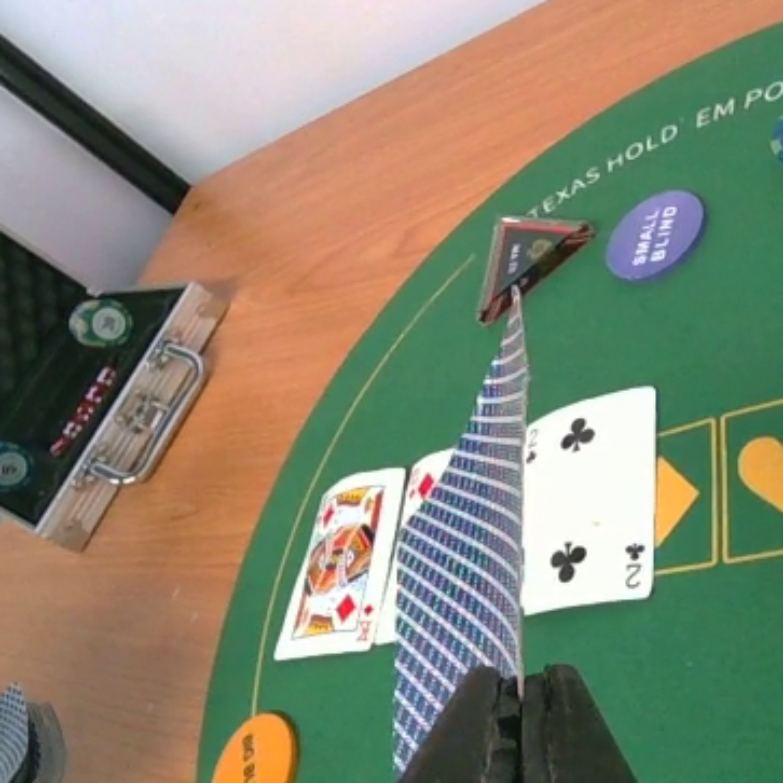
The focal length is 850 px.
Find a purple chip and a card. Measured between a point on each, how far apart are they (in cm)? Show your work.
Purple chip: pixel (658, 231), depth ~ 36.1 cm
Card: pixel (337, 589), depth ~ 36.7 cm
Difference in the image plane ~ 20.7 cm
Depth difference = 36.7 - 36.1 = 0.6 cm
Total distance = sqrt(difference in the image plane**2 + depth difference**2) = sqrt(20.7**2 + 0.6**2) = 20.7 cm
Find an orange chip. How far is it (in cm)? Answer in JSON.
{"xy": [255, 771], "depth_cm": 34.1}
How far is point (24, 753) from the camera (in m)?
0.328
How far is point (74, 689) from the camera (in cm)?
48.1
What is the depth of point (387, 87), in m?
0.668
